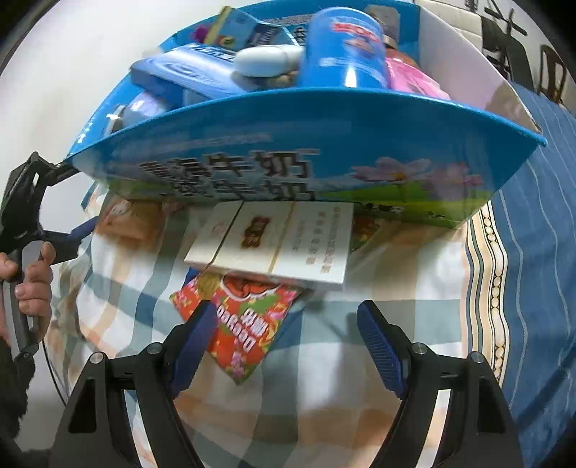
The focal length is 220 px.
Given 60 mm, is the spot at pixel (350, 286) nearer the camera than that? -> no
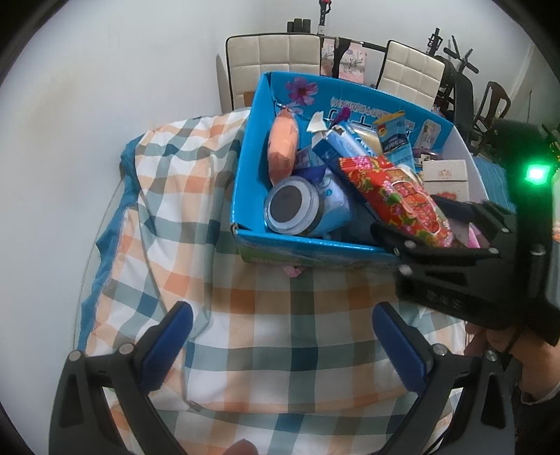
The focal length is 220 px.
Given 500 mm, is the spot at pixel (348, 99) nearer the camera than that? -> yes
